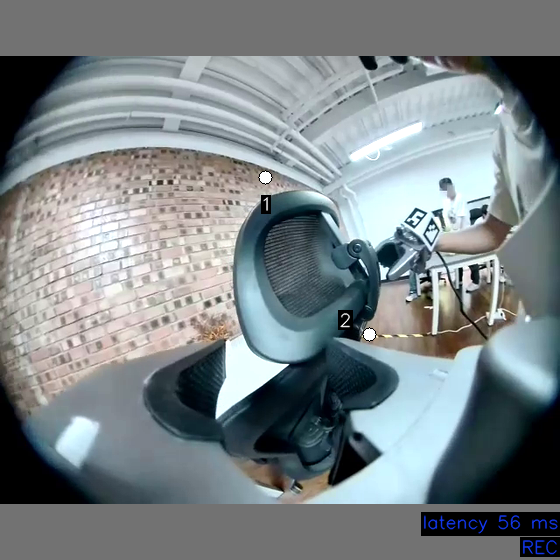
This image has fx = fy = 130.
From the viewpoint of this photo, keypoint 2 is 137 centimetres away.
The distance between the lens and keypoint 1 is 130 centimetres.
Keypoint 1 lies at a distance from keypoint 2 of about 226 centimetres.
